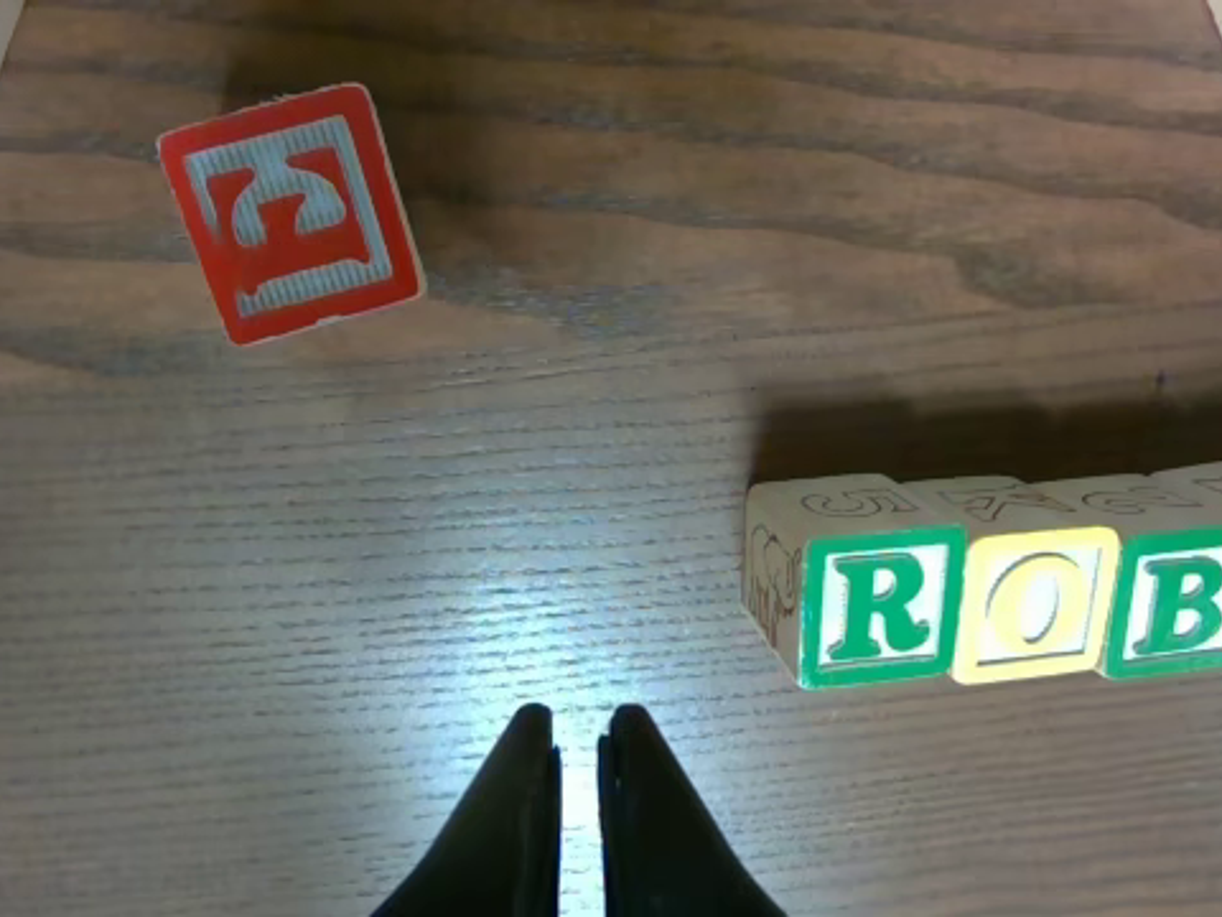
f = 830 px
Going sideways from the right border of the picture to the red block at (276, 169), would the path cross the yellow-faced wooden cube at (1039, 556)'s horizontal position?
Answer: Yes
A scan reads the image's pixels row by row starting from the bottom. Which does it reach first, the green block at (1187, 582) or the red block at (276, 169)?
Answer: The green block
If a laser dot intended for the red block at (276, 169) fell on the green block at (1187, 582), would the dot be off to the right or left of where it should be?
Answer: Right
